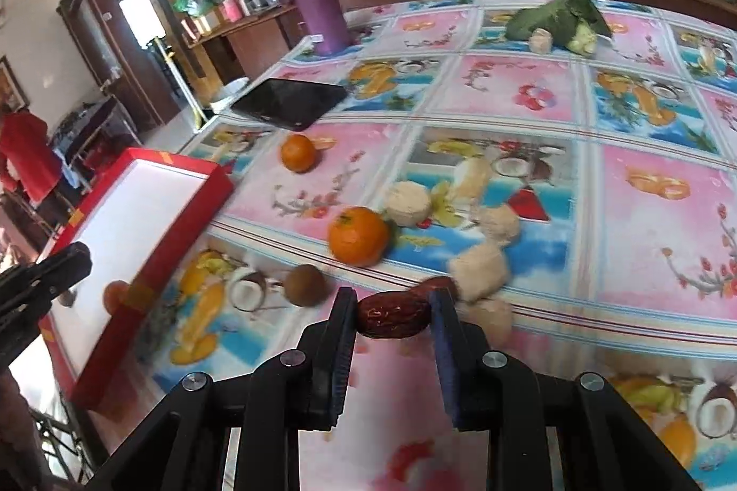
[INFO] more distant: the orange @ (358, 234) or the phone: the phone
[INFO] the orange @ (358, 234) measured width: 33 millimeters
